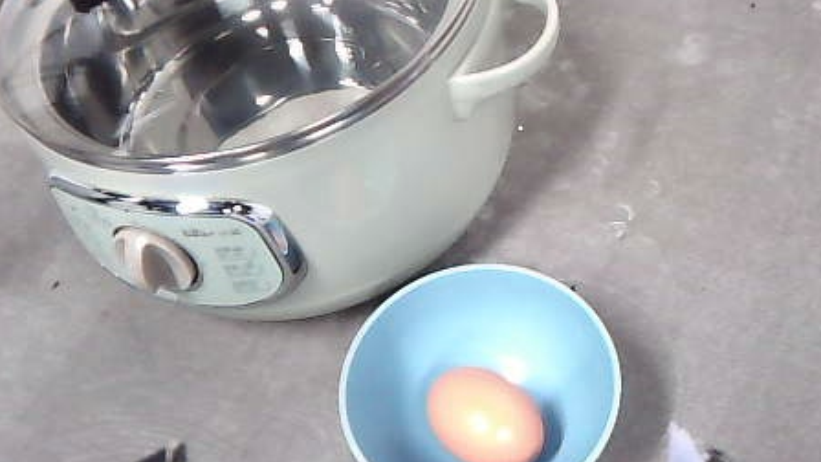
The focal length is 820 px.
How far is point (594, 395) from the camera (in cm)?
35.9
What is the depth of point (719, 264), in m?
0.43
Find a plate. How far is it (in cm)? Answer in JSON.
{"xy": [389, 420], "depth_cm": 38.0}
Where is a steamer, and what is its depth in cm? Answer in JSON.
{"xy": [371, 219], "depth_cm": 37.5}
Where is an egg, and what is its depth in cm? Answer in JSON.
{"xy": [482, 420], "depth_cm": 36.3}
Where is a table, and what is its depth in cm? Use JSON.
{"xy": [790, 109], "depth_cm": 47.7}
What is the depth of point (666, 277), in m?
0.43
